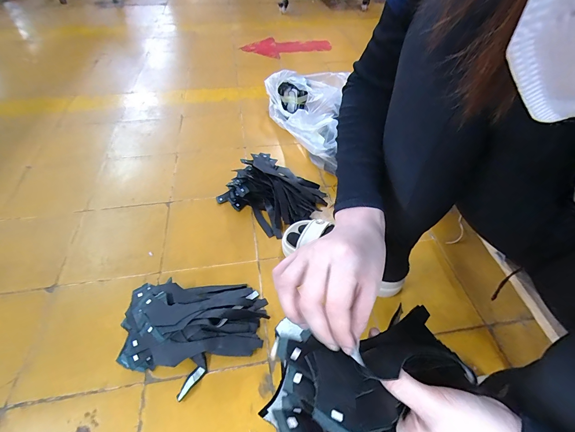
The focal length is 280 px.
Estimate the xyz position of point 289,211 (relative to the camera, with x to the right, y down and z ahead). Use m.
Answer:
(0.004, -0.010, 0.645)

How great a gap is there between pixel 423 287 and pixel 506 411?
0.358 m

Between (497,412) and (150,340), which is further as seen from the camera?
(150,340)

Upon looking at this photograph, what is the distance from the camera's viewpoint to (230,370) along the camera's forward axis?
463mm

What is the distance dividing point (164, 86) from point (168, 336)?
1000mm

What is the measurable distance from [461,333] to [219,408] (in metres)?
0.431

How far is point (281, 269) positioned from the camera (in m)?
0.249

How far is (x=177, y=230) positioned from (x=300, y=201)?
0.291 m

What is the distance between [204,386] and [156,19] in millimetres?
1974

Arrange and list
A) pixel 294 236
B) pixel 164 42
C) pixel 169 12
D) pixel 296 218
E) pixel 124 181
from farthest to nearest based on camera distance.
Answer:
pixel 169 12 → pixel 164 42 → pixel 124 181 → pixel 296 218 → pixel 294 236

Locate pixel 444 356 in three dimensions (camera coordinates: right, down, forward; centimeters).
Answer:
(15.4, 13.8, 27.9)

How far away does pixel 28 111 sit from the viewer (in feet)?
3.003

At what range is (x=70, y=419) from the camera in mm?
413

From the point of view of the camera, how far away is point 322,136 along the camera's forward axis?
787mm

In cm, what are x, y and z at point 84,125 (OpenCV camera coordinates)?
(-59.9, -26.7, 84.0)

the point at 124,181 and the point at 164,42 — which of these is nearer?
the point at 124,181

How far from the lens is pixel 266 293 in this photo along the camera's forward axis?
1.795ft

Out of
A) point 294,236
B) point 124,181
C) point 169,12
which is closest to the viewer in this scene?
point 294,236

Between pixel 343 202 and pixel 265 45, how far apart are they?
4.384ft

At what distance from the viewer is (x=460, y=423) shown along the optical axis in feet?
0.681

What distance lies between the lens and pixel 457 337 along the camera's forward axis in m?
0.509

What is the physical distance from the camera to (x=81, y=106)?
0.945m

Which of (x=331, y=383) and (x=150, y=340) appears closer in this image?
(x=331, y=383)
